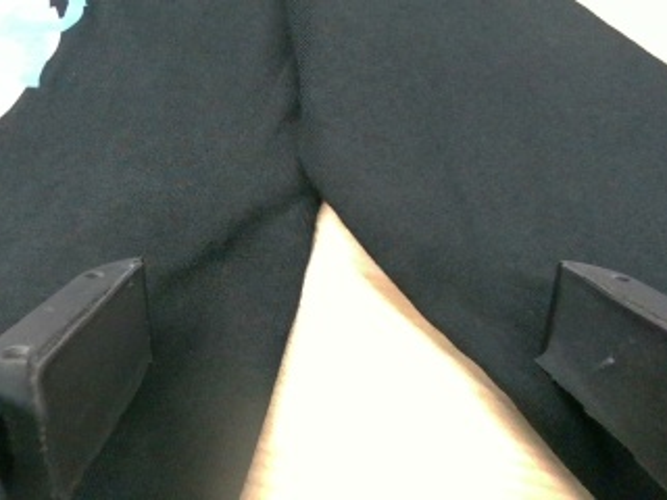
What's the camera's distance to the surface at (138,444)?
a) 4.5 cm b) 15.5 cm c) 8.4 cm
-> c
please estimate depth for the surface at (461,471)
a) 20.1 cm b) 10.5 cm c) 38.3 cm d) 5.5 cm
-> b
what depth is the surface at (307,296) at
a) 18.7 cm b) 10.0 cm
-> b
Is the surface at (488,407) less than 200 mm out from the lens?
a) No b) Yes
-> b
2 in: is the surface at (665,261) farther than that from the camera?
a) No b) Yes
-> b
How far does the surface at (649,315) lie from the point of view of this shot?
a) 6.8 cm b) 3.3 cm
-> a
